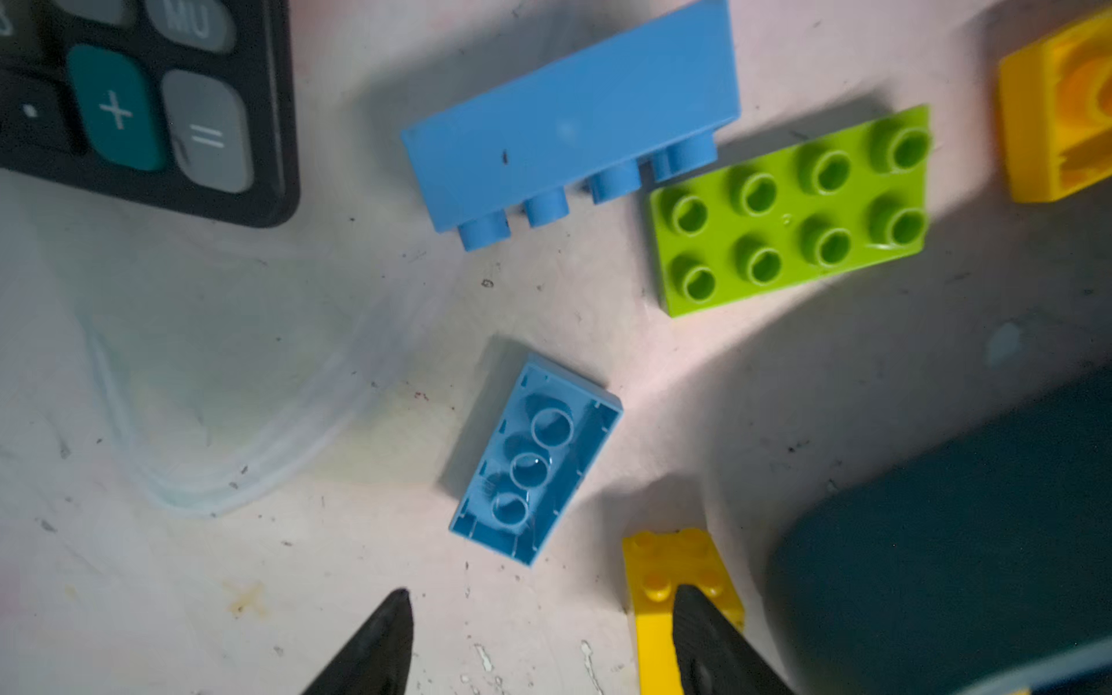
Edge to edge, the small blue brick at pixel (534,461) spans 3.2cm.
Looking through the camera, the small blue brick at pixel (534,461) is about 12.9cm away.
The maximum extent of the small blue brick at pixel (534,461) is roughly 6.6cm.
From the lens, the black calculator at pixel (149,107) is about 8.8cm away.
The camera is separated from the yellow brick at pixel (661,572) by 12.7cm.
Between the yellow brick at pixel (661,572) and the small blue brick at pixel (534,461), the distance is 5.3cm.
